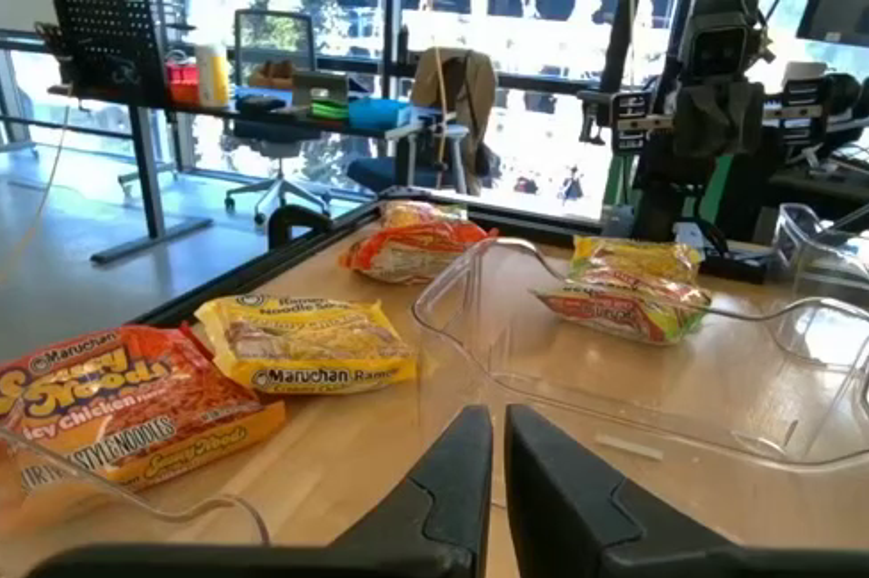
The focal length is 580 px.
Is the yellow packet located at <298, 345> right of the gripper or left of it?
Left
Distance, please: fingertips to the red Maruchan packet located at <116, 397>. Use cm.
29.2 centimetres
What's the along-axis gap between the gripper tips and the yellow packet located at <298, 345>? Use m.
0.276 metres
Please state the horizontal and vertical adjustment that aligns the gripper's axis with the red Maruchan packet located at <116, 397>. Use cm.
Left: 19.5 centimetres, down: 9.5 centimetres
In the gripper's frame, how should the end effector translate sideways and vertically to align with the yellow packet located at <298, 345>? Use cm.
Left: 11.0 centimetres, down: 9.4 centimetres
